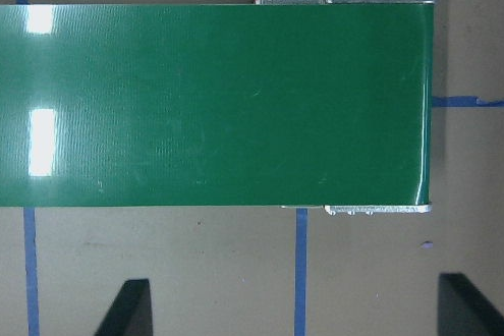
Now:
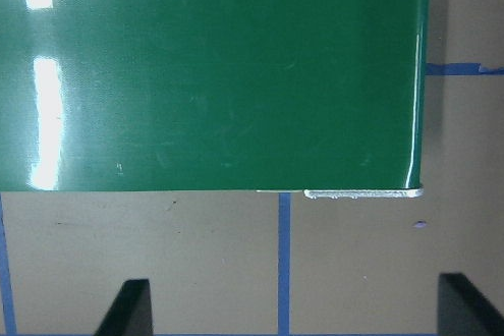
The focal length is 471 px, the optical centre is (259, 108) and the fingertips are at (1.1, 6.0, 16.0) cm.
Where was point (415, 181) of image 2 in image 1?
[425, 198]
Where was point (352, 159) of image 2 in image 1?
[368, 177]
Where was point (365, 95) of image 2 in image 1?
[378, 121]
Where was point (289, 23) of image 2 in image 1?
[311, 58]
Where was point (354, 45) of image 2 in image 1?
[369, 78]
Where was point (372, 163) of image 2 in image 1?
[385, 181]
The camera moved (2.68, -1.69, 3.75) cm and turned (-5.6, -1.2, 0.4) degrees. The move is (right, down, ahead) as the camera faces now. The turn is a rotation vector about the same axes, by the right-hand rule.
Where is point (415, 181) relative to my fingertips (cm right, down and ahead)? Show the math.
In image 1: (425, 198)
Lens distortion: small
With the camera's turn undone = (425, 198) rotated by (5.6, 1.2, -0.4) degrees = (434, 150)
Disparity in y = 150 − 181 = -31 px
Pixels from centre = 150 − 108 = 42 px
Depth = (focal length × move down − pixels from centre × move ahead) ÷ disparity = (471 × (-1.69) − 42 × 3.75) ÷ (-31) = (-795.99 − 157.5) ÷ (-31) = -953.49 ÷ (-31) = 30.8 cm
Right of the camera = (x − centre x) × depth ÷ focal length = (415 − 259) × 30.8 ÷ 471 = 10.2 cm
Down from the camera = (y − centre y) × depth ÷ focal length = (181 − 108) × 30.8 ÷ 471 = 4.8 cm
From the fingertips = (right, down, depth) − fingertips = (10.2, 4.8, 30.8) − (1.1, 6.0, 16.0) = (9.1, -1.2, 14.8) cm
Would closing now pinch that exact spot? no
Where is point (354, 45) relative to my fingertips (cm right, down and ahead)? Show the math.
In image 1: (369, 78)
Lens distortion: small
With the camera's turn undone = (369, 78) rotated by (5.6, 1.2, -0.4) degrees = (380, 30)
Disparity in x = 380 − 354 = 26 px
Pixels from centre = 380 − 259 = 121 px
Depth = (focal length × move right − pixels from centre × move ahead) ÷ disparity = (471 × 2.68 − 121 × 3.75) ÷ 26 = (1262.28 − 453.75) ÷ 26 = 808.53 ÷ 26 = 31.1 cm
Right of the camera = (x − centre x) × depth ÷ focal length = (354 − 259) × 31.1 ÷ 471 = 6.3 cm
Down from the camera = (y − centre y) × depth ÷ focal length = (45 − 108) × 31.1 ÷ 471 = -4.2 cm
From the fingertips = (right, down, depth) − fingertips = (6.3, -4.2, 31.1) − (1.1, 6.0, 16.0) = (5.2, -10.2, 15.1) cm
Would closing now pinch that exact spot? no
